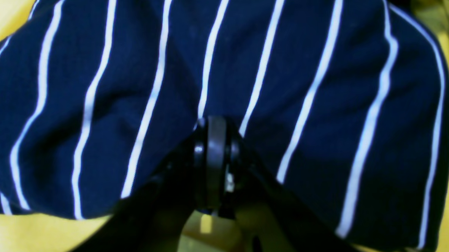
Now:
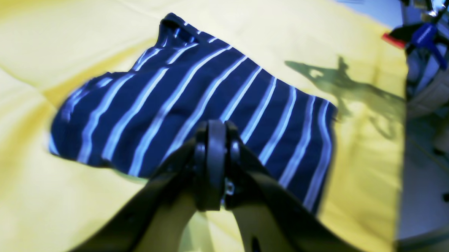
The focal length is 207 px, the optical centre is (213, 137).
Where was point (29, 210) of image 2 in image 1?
out of view
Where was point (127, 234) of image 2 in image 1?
on the gripper
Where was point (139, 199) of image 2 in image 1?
on the gripper
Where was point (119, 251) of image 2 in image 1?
on the gripper
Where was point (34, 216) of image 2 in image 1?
out of view
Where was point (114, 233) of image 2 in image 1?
on the gripper
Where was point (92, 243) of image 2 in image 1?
on the gripper
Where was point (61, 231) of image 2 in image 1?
out of view
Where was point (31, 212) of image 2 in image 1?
out of view
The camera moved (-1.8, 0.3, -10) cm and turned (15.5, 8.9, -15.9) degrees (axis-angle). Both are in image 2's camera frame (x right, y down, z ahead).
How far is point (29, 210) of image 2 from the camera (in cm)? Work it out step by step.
Same point in image 1: out of view, so can't triangulate
Depth ≈ 15.3 cm
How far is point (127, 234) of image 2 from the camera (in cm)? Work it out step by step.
Same point in image 1: it moves with the camera, so can't triangulate
Depth ≈ 5.2 cm
